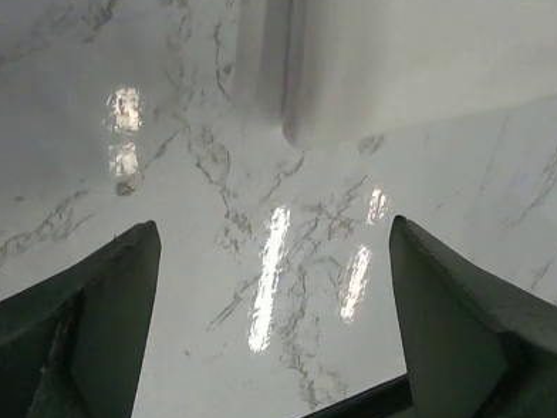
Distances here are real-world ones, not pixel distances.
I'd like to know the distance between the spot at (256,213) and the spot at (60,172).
7.3 cm
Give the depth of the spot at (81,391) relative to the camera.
9.3 cm
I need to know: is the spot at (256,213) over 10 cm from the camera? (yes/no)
yes
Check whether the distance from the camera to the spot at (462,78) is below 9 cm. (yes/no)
no
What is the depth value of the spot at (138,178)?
16.9 cm
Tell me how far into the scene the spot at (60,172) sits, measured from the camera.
15.5 cm
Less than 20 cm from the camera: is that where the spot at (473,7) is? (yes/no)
yes
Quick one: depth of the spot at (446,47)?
17.4 cm
